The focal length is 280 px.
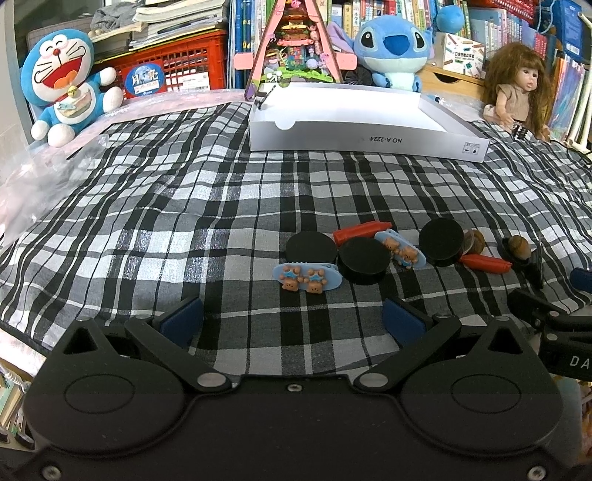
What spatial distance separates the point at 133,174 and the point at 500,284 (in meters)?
0.349

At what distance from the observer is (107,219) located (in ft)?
0.636

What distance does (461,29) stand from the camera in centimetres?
44.9

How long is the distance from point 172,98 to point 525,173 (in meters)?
0.625

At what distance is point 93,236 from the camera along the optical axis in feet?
0.597

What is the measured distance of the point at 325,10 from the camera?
43.9 cm

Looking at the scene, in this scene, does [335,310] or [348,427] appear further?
[335,310]

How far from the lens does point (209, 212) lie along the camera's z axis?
0.209 meters

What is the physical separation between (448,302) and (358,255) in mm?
65

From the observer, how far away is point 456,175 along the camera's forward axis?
256 millimetres

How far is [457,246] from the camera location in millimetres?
160

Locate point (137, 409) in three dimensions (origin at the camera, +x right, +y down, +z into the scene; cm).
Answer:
(-3.3, 3.8, 4.3)

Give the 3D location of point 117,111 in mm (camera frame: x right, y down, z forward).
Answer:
(-363, -248, 442)

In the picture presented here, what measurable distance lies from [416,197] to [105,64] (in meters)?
0.646

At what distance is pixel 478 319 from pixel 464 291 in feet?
0.076

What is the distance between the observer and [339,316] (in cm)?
14.4

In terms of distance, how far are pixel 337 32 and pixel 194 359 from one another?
56.7cm

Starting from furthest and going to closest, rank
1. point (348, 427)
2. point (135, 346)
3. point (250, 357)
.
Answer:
1. point (250, 357)
2. point (135, 346)
3. point (348, 427)

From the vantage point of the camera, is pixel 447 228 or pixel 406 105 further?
pixel 406 105

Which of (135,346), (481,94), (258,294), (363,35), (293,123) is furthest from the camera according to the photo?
(481,94)

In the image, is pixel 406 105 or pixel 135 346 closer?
pixel 135 346

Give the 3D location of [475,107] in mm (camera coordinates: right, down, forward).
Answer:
(426, -293, 497)

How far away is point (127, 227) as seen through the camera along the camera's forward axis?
0.182 metres
